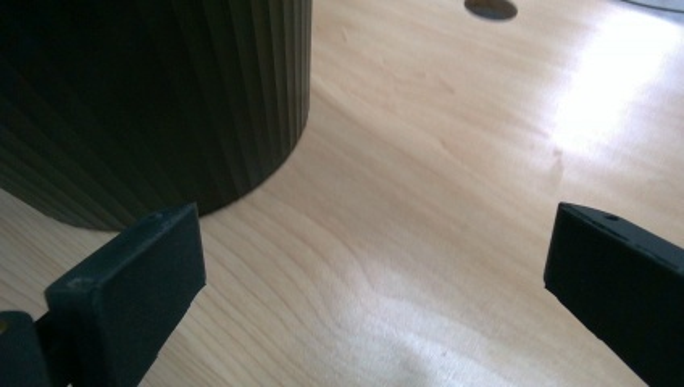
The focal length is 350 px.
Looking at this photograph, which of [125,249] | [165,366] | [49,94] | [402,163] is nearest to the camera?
[125,249]

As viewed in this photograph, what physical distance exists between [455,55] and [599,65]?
118mm

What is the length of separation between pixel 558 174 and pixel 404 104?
11.1 centimetres

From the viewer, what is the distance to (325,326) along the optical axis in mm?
166

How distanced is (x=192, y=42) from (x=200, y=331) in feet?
0.410

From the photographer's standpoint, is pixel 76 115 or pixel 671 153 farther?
pixel 671 153

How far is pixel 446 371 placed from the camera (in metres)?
0.156

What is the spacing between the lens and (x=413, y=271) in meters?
0.181

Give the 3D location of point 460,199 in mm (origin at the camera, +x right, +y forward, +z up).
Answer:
(70, 207, -4)

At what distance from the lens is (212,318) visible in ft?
0.547

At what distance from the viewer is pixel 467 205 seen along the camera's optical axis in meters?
0.204

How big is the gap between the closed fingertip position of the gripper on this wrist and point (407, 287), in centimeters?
8.0

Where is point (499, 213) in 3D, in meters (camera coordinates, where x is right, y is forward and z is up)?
(0.091, 0.202, -0.012)

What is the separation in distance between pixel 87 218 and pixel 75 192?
0.093ft

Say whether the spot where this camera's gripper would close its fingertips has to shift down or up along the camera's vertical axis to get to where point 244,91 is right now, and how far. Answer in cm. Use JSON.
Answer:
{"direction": "up", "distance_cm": 5.1}

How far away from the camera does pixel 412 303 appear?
0.566 ft

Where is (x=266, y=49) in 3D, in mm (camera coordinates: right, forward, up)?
(-32, 150, 62)

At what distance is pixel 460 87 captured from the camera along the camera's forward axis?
0.862 ft

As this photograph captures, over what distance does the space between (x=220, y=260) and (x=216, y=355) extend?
1.82 inches

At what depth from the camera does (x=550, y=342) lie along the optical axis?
164 millimetres

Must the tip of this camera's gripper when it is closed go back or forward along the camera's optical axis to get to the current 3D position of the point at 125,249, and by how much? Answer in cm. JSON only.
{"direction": "back", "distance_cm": 5.0}

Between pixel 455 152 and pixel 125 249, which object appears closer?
pixel 125 249

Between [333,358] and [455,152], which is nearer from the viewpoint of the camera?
[333,358]

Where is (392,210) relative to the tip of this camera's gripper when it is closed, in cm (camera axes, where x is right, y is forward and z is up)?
(2.1, 8.9, -0.3)

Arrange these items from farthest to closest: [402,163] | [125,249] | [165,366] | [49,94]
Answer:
[402,163]
[165,366]
[49,94]
[125,249]

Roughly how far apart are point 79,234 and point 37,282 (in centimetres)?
2.9

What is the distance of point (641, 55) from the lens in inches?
11.53
